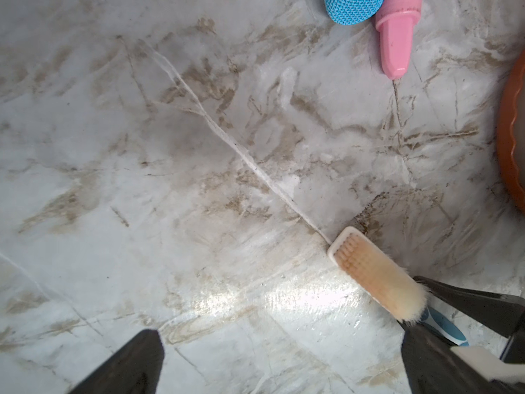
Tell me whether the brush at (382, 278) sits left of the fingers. No
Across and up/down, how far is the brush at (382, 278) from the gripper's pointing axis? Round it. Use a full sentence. Aligning the claw with the brush at (382, 278) in the gripper frame takes 3 inches to the right and 2 inches down.
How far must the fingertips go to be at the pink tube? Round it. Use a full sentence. From the fingertips, the distance to the pink tube comes to 8 inches.
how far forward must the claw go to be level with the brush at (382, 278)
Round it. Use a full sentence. In the gripper's forward direction, the gap from the tips to the brush at (382, 278) measures 3 inches.
